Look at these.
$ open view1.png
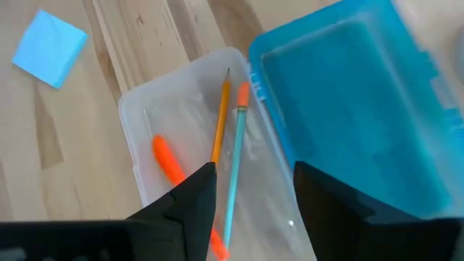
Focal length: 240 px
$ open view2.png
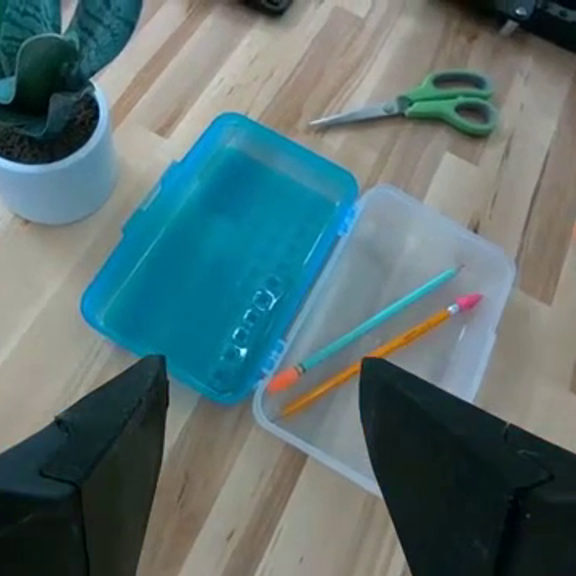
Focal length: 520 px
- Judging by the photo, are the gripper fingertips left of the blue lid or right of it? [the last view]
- Right.
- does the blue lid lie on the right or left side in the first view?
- Right.
